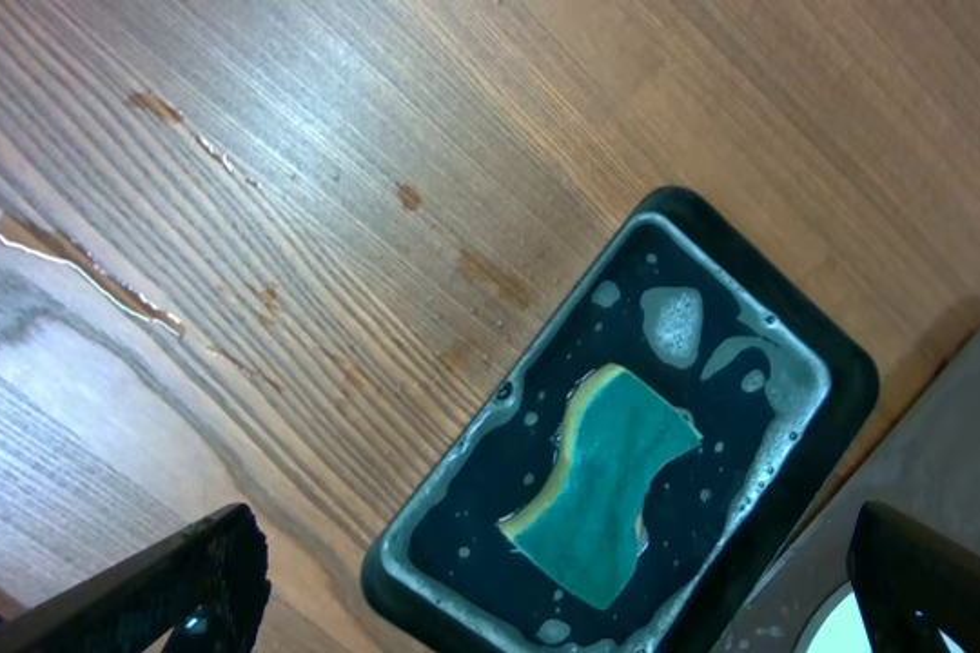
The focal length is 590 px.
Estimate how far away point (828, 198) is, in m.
0.385
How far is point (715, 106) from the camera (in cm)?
36.7
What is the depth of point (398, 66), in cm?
32.1
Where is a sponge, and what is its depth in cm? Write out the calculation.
Position in the image: (601, 481)
Edges: (549, 576), (655, 392)
Apparent size = √((655 − 549)² + (576 − 392)²) = 212 px
Real size ≈ 12.0 cm
Depth = focal length × real size ÷ apparent size = 590 × 12.0 ÷ 212 = 33.4 cm
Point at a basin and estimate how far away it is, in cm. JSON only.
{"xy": [830, 370], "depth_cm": 37.5}
